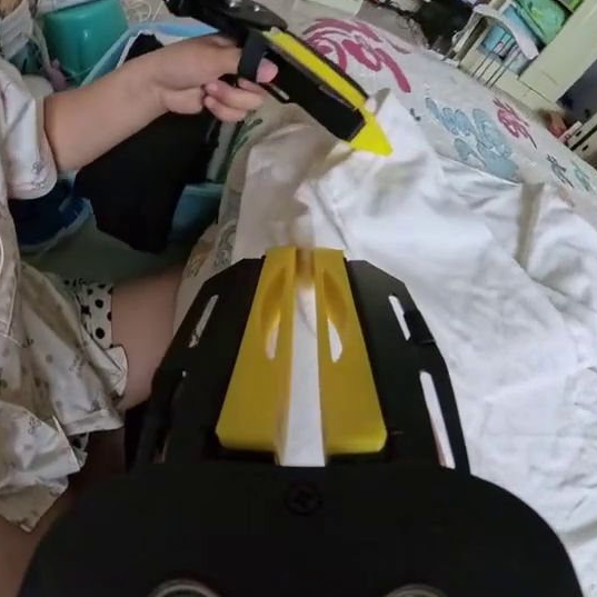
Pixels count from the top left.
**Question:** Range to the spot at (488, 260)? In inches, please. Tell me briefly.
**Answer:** The estimated depth of the spot at (488, 260) from the camera is 13.9 inches.

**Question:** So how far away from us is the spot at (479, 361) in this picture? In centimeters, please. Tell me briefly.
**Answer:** The spot at (479, 361) lies at roughly 30.1 centimeters from the camera.

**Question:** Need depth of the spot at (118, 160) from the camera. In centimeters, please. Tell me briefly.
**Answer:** The distance between the lens and the spot at (118, 160) is 54.6 centimeters.

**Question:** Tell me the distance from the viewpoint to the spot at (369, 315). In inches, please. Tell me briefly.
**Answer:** The distance from the camera to the spot at (369, 315) is 3.6 inches.

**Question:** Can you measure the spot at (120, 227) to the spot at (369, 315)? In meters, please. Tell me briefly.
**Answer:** The straight-line distance between the spot at (120, 227) and the spot at (369, 315) is 0.704 meters.

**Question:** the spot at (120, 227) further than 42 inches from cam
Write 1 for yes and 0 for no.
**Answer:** 0

